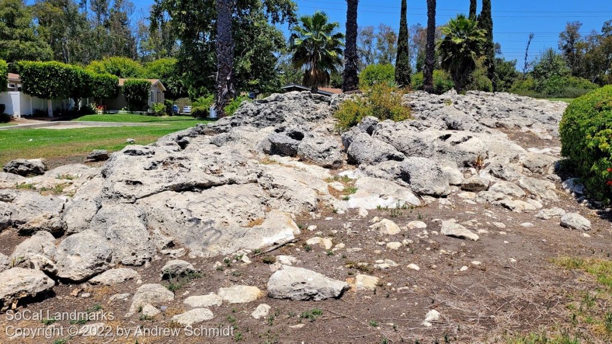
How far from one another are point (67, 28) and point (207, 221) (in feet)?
230

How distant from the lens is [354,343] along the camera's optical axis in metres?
3.21

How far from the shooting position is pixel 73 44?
208 feet

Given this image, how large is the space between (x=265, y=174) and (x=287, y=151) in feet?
7.24

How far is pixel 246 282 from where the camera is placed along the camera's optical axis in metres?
4.27

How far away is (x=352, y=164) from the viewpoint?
884 cm

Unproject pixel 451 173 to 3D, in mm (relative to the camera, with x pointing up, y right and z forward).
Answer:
(-26, 2533, 7750)

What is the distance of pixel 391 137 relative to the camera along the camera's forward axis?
9.16 meters

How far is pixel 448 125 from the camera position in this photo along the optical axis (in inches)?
427

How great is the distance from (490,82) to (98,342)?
114 ft

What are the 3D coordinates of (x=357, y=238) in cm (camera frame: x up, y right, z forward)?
(-79, 62, 530)

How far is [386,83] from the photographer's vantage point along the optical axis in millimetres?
11602

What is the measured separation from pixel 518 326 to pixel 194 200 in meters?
3.83

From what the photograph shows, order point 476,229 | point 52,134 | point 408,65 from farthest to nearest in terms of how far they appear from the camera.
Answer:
1. point 408,65
2. point 52,134
3. point 476,229

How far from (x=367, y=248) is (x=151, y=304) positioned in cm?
238

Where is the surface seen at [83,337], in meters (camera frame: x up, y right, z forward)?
(-1.22, -1.65, 3.29)

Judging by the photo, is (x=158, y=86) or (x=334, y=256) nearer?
(x=334, y=256)

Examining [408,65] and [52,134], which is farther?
[408,65]

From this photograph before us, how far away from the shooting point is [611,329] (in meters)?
3.39

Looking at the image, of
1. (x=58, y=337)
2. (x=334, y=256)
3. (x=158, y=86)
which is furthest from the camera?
(x=158, y=86)

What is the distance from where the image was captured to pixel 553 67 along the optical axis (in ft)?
157

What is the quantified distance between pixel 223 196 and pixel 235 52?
25281 millimetres

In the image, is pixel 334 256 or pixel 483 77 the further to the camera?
pixel 483 77
